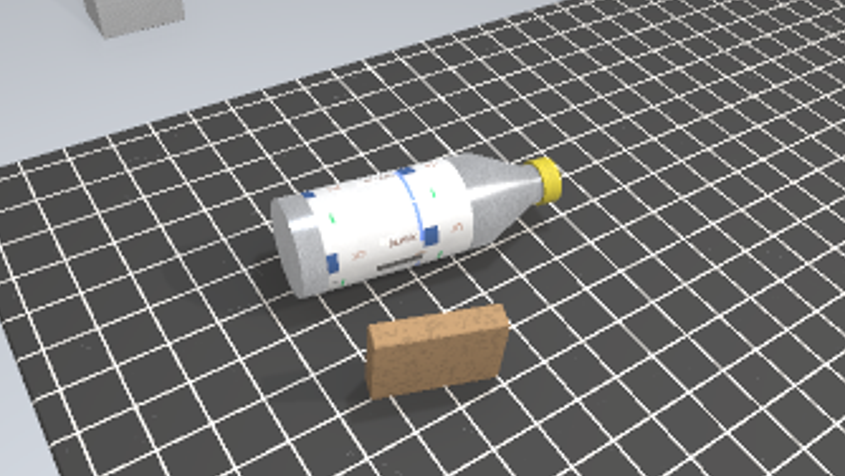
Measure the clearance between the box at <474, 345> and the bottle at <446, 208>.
5 cm
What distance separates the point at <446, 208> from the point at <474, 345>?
9 cm
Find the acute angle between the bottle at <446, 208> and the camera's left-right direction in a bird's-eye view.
25°
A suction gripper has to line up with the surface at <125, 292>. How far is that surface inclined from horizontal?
0°
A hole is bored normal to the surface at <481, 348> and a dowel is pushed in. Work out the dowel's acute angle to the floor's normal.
90°
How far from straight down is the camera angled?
44°
